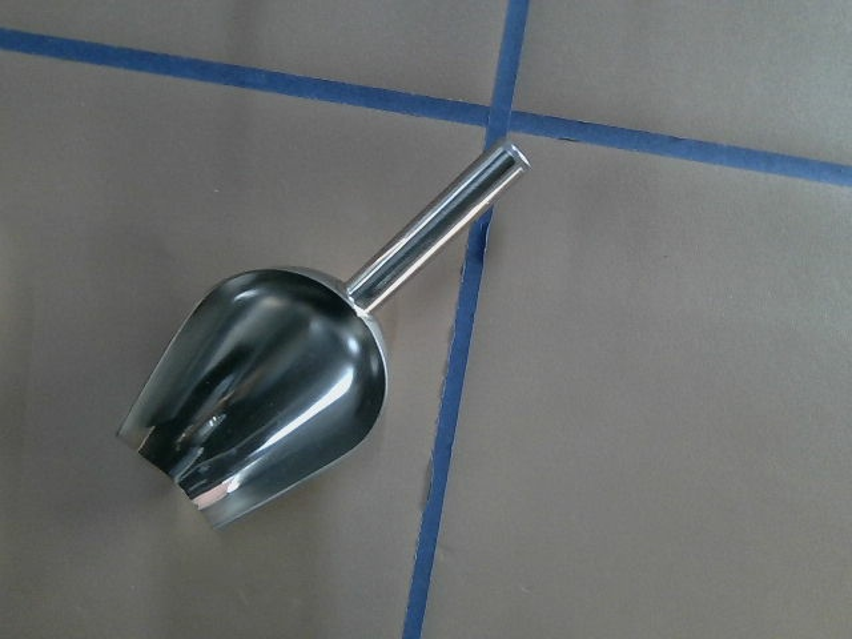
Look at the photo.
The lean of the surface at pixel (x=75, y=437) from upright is 90°.
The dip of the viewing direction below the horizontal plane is 82°.
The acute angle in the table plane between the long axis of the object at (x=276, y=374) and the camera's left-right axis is 42°.
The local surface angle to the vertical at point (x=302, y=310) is 75°.
